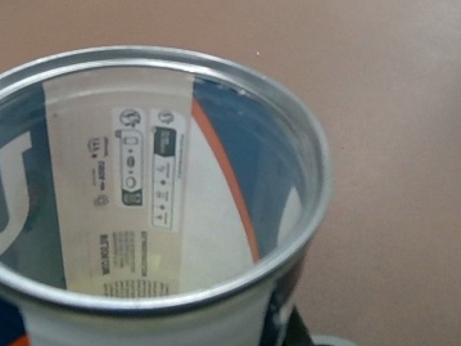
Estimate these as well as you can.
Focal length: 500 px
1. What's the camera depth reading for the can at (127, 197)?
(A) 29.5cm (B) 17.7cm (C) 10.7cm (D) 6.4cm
B
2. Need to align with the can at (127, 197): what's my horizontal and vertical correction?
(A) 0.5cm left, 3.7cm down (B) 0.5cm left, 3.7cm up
B
